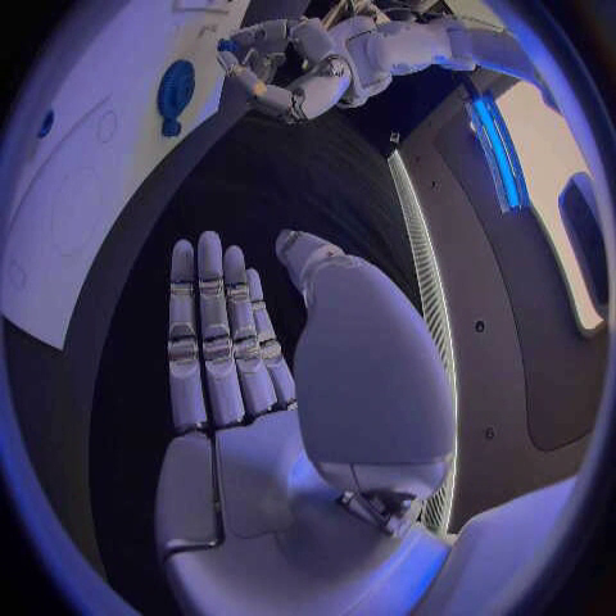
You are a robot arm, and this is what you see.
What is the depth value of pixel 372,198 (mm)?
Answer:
Pixel 372,198 sits about 1454 millimetres away.
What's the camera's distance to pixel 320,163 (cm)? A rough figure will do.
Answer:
Roughly 112 centimetres from the viewpoint.
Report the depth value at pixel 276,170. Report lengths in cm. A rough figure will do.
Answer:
Somewhere near 87 centimetres.
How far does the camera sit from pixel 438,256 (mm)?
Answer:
It's about 1442 millimetres away.
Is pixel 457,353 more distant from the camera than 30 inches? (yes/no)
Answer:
yes
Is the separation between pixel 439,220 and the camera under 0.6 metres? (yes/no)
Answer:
no
